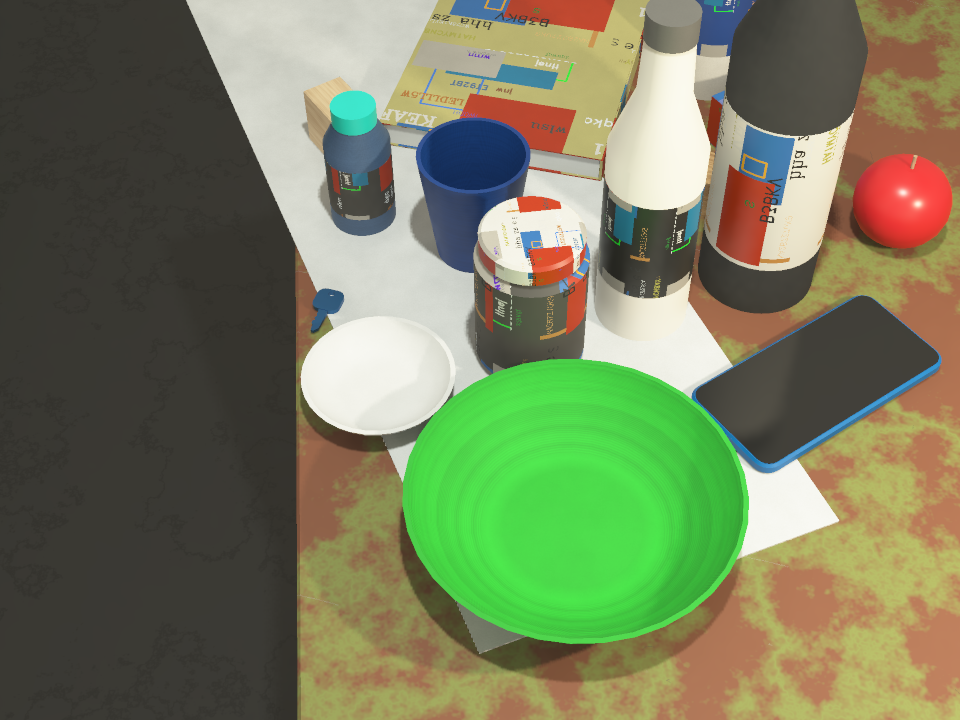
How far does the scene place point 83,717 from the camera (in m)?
1.49

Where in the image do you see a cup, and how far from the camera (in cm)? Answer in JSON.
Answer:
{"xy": [469, 167], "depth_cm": 92.5}

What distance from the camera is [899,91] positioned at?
104.7 centimetres

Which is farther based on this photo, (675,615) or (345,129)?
(345,129)

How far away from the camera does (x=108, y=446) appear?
172.5cm

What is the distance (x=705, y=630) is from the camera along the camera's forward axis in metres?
0.75

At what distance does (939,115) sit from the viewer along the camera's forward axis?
3.372 feet

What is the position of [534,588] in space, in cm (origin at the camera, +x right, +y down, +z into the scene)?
(3.0, 12.6, 76.0)

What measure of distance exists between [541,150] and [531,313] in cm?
21.2

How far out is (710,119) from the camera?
1.00 metres

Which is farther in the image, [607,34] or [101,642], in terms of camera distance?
[101,642]

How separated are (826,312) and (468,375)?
236mm

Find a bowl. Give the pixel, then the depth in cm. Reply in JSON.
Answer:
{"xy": [378, 375], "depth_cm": 86.2}

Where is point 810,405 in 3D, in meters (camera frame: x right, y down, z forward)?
(0.201, 0.028, 0.837)

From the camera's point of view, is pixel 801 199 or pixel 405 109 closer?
pixel 801 199

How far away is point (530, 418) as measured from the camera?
82.3 cm

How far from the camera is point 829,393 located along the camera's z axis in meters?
0.84

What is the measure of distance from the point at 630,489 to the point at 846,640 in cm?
14.7

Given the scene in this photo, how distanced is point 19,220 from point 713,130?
1.30 metres
